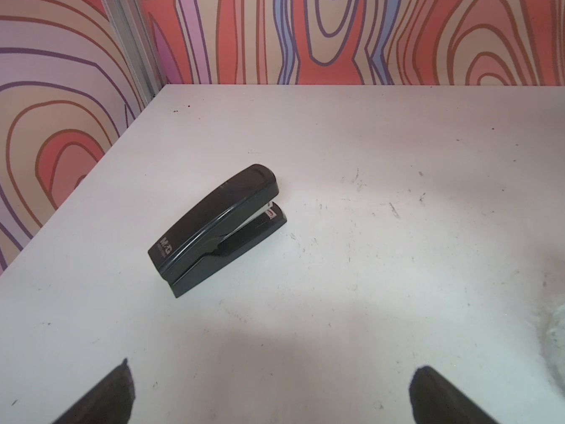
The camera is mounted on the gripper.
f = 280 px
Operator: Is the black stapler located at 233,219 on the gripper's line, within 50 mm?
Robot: yes
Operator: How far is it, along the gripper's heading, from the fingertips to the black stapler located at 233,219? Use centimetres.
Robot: 11.2 cm from the fingertips.
